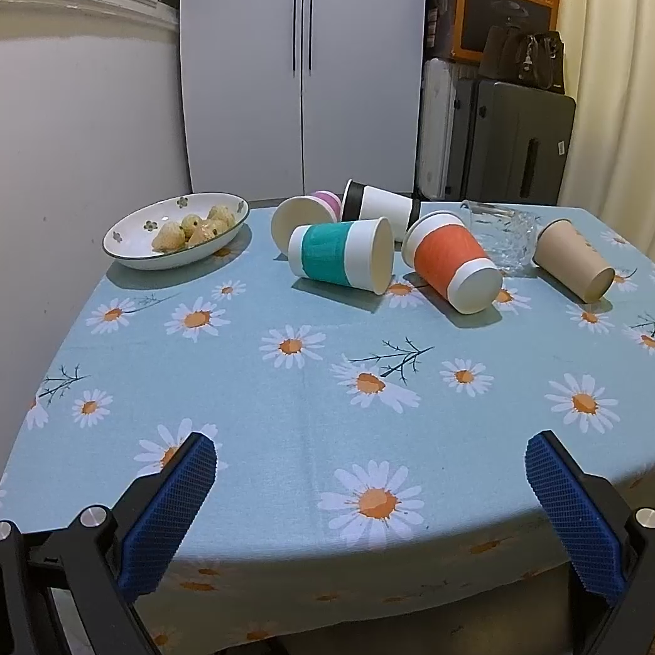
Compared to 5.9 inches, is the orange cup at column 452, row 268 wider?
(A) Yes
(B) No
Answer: B
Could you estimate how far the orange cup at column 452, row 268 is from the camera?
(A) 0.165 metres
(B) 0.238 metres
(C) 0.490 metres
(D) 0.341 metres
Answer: D
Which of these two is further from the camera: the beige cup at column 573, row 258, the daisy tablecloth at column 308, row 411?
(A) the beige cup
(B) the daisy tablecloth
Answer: A
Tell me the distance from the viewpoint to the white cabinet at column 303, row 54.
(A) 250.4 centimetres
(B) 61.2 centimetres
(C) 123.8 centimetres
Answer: C
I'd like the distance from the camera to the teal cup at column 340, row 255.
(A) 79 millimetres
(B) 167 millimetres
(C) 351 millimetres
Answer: C
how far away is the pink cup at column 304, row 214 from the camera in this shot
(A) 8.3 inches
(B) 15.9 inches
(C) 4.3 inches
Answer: B
